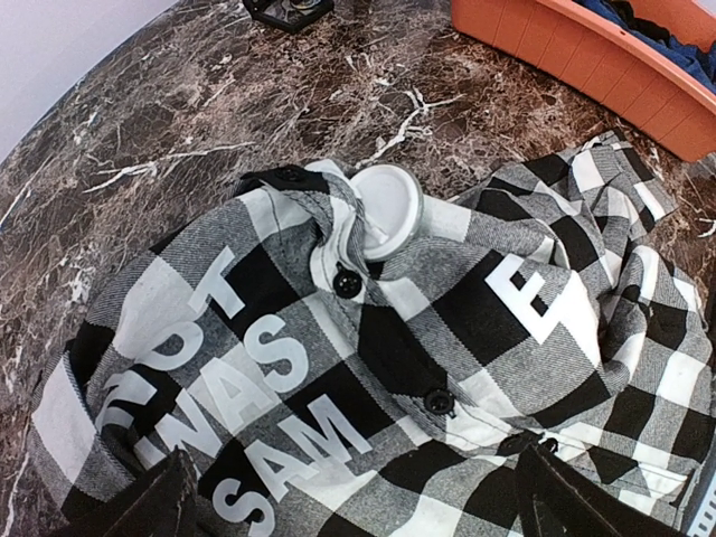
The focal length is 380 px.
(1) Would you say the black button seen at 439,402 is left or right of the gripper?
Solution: Right, that's it.
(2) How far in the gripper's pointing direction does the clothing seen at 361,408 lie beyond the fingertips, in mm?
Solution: 61 mm forward.
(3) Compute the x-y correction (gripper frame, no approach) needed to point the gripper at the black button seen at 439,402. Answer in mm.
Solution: Shift 34 mm right and 24 mm down.
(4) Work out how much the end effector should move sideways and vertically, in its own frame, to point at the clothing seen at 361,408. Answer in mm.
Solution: The gripper should go 3 mm right and 35 mm down.
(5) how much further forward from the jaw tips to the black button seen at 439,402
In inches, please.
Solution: About 2 in, forward only.
